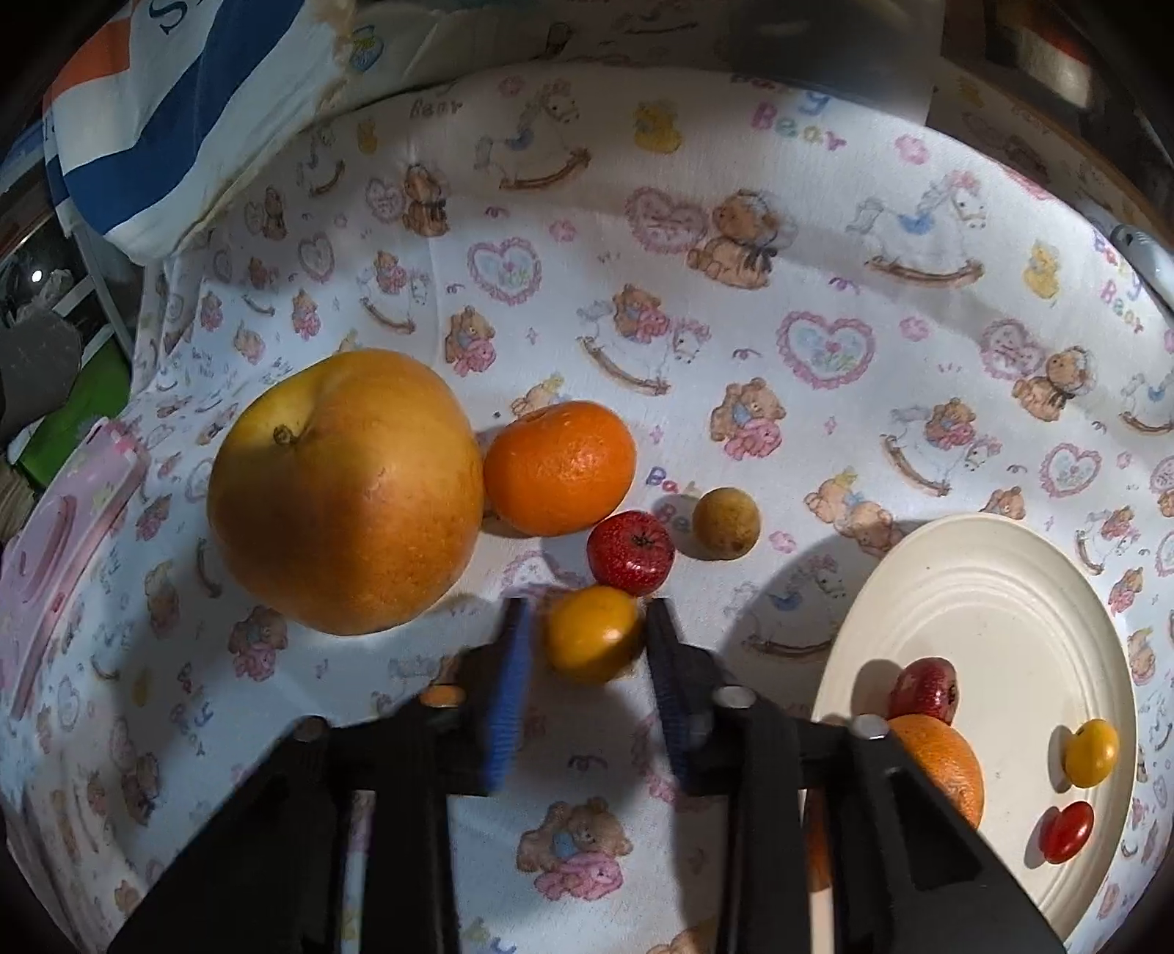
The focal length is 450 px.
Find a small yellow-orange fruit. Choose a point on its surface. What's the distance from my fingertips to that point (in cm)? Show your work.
Where the fingertips would meet: pixel (591, 619), depth ~ 12.9 cm
Small yellow-orange fruit: pixel (593, 633), depth ~ 10.9 cm
Ahead = object depth - fingertip depth = 10.9 - 12.9 = -2.0 cm
Right of the fingertips ~ 0.0 cm
Down from the fingertips ~ -0.2 cm
Straight-line distance = sqrt(ahead**2 + right**2 + down**2) = sqrt((-2.0)**2 + 0.0**2 + (-0.2)**2) = 2.0 cm
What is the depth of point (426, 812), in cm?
4.8
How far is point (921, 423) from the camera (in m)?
0.14
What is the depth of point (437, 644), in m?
0.13
